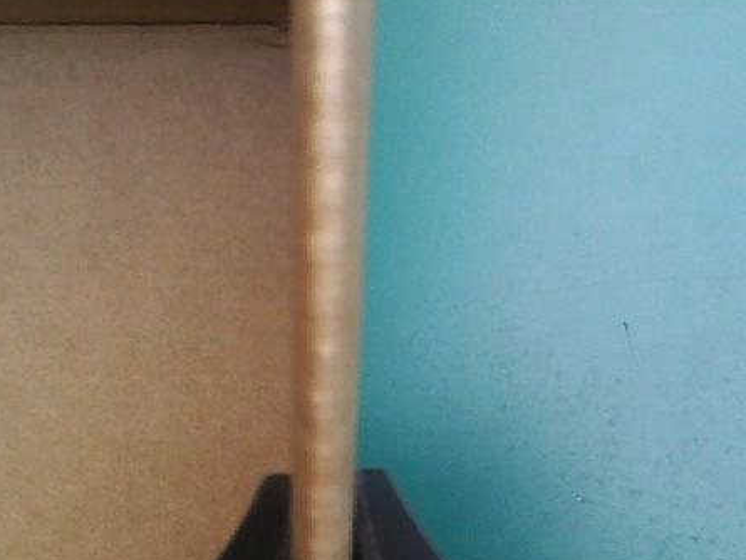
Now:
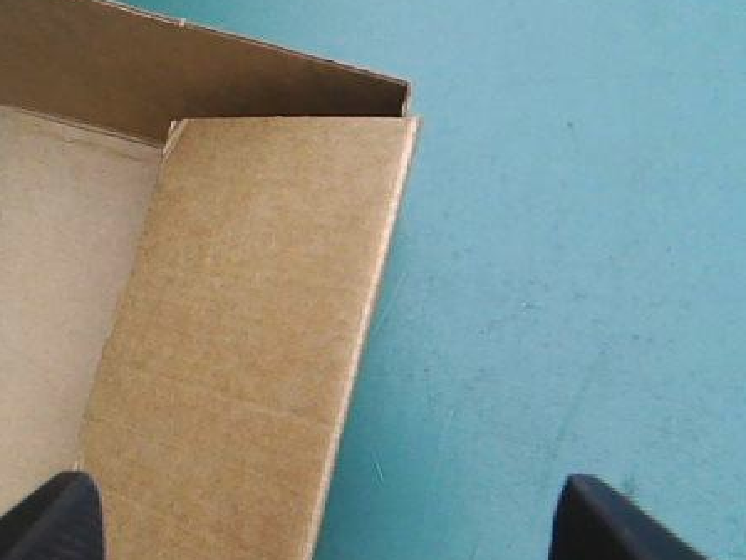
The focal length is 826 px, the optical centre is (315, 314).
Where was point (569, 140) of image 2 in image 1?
[623, 339]
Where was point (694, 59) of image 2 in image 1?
out of view
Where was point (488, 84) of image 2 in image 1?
[545, 288]
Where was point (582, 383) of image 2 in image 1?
out of view
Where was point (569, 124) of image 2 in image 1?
[623, 325]
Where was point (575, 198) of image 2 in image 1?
[630, 395]
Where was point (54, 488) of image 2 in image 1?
on the gripper
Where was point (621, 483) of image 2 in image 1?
out of view
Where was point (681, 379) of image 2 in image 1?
out of view
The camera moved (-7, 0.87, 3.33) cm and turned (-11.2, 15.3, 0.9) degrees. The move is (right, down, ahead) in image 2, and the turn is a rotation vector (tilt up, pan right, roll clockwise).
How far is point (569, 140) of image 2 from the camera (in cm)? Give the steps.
Same point in image 1: (623, 339)
Lens distortion: small
Without the rotation = (623, 339) rotated by (11.2, -15.3, -0.9) degrees = (390, 176)
Shift in x = 390 - 569 = -179 px
Pixels from centre = 390 - 315 = 75 px
Depth = (focal length * move right - pixels from centre * move ahead) / shift = (826 * (-7) - 75 * 3.33) / (-179) = (-5782 - 249.75) / (-179) = -6031.75 / (-179) = 33.7 cm
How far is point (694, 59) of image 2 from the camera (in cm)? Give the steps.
Same point in image 1: out of view, so can't triangulate
Depth by eye ~ 34.2 cm
